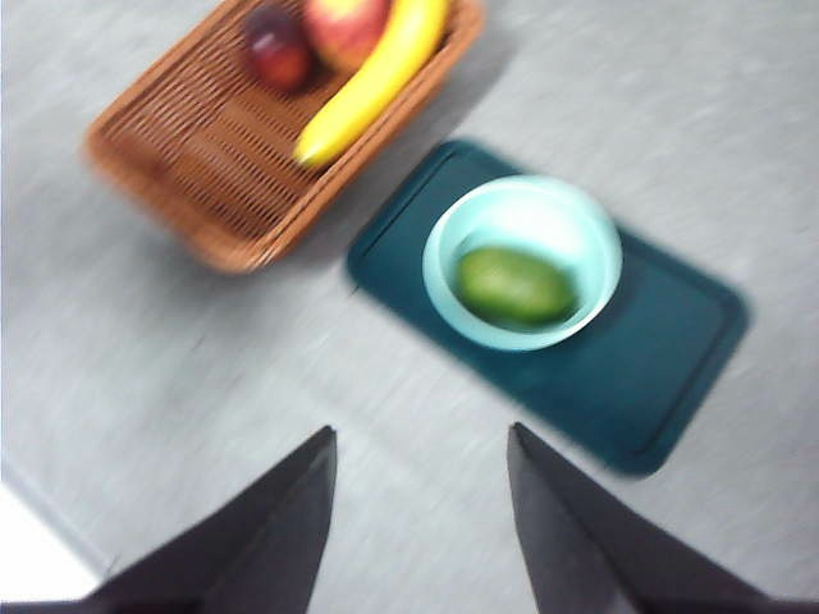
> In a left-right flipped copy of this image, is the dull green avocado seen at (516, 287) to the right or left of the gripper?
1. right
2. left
2.
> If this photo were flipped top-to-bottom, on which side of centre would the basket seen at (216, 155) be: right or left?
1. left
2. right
1.
